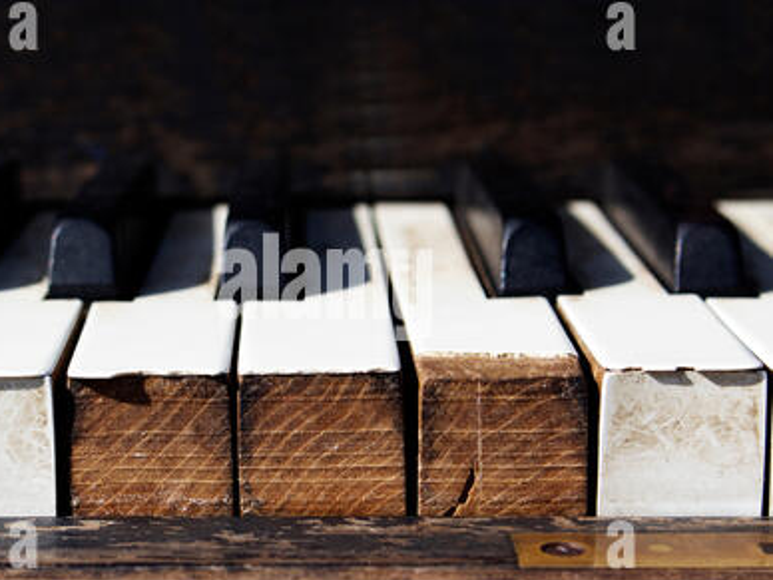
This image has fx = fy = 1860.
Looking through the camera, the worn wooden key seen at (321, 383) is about 28 centimeters away.
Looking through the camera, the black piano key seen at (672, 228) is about 33 centimeters away.
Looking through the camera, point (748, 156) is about 39 centimeters away.
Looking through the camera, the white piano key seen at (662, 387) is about 28 centimeters away.
